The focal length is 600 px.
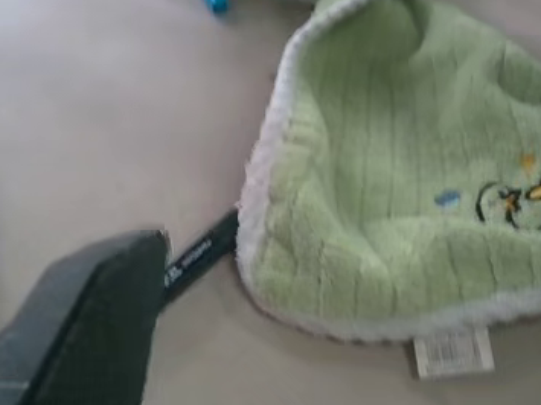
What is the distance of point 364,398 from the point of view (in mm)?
182

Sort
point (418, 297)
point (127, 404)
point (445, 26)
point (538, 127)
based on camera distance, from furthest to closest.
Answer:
point (445, 26)
point (538, 127)
point (418, 297)
point (127, 404)

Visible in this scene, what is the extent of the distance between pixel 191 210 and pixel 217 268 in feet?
0.091

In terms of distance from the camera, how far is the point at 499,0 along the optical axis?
0.379 m

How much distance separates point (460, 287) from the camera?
187 millimetres

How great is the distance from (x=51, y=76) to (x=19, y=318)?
21.8cm

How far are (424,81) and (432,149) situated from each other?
3.9cm

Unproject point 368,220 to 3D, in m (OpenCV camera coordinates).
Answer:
(0.037, 0.007, 0.228)

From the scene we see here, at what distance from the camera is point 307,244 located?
7.65 inches

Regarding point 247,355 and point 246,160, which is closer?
point 247,355

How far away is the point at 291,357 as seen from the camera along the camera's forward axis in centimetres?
18.9

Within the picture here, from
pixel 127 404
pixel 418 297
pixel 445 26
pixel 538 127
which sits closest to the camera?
pixel 127 404

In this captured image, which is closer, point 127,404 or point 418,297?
point 127,404

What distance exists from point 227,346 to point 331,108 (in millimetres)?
124

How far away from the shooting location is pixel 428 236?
0.193 m

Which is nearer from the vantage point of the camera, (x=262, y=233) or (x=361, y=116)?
(x=262, y=233)

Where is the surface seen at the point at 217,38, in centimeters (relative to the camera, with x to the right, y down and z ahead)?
(-2.6, -8.2, 30.3)

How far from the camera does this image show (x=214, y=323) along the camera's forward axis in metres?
0.193

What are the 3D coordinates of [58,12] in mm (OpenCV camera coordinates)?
(-103, -93, 300)

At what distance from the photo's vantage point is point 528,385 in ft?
0.624

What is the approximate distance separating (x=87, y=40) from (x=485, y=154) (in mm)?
188

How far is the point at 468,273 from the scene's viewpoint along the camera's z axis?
7.38 inches
